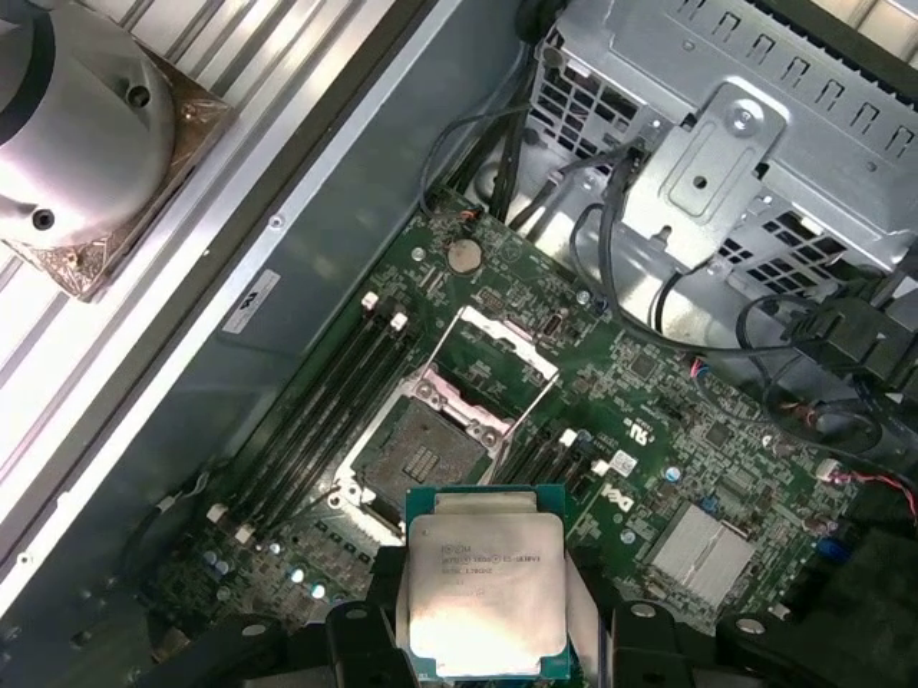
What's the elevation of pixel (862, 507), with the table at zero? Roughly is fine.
Approximately 0 inches.
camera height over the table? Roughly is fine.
Approximately 14 inches.
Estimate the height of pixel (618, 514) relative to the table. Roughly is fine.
Approximately 0 inches.
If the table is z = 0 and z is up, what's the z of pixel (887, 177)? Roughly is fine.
Approximately 3 inches.
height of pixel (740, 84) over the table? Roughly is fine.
Approximately 4 inches.
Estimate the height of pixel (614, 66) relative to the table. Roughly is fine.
Approximately 4 inches.
